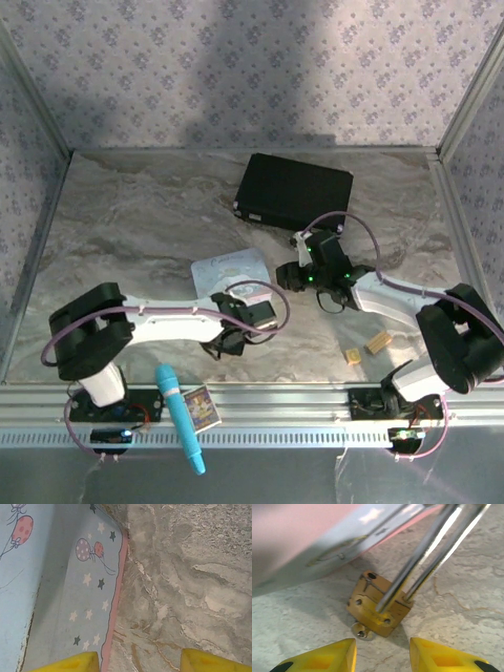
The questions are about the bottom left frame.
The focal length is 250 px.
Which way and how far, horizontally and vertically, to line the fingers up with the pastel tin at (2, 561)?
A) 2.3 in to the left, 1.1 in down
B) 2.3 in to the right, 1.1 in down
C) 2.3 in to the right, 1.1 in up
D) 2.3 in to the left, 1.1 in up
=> D
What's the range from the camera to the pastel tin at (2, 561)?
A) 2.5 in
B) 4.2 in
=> B
